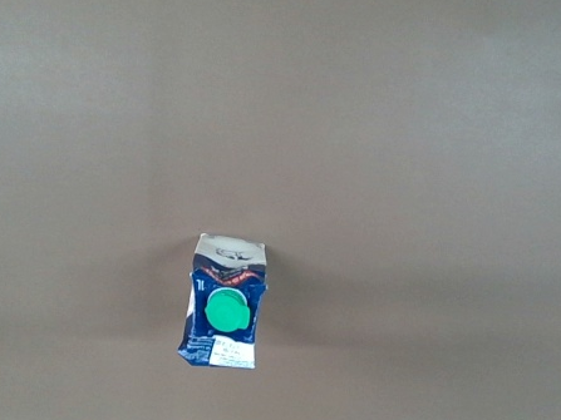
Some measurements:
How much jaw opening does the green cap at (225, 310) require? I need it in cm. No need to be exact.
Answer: 3 cm
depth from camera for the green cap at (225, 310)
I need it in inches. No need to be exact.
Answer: 15 in
